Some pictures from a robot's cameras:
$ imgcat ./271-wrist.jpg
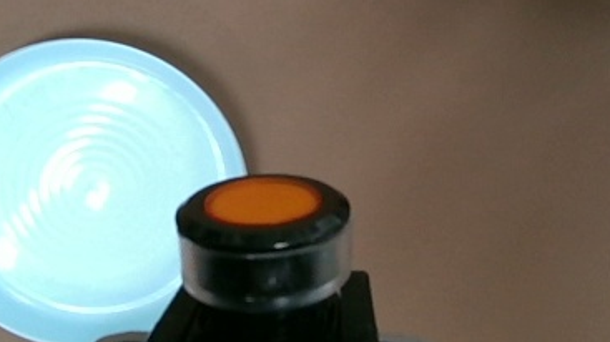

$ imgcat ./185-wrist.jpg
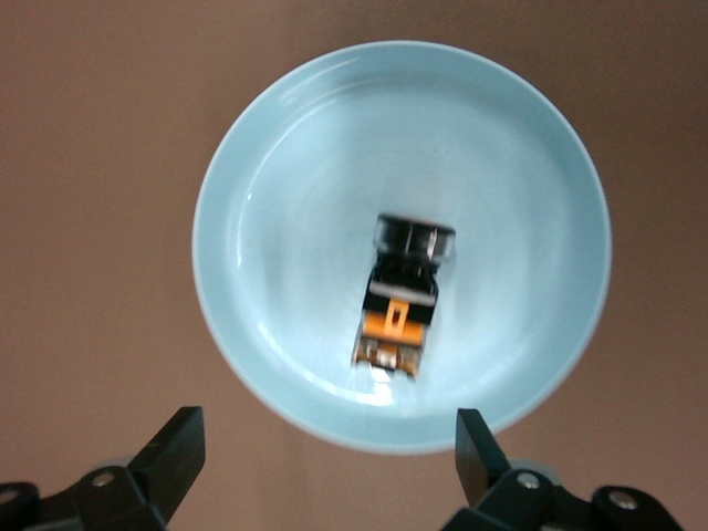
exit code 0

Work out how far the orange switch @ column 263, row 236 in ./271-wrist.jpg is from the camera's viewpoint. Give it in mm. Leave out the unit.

119

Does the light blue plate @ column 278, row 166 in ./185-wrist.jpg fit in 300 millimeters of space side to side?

yes

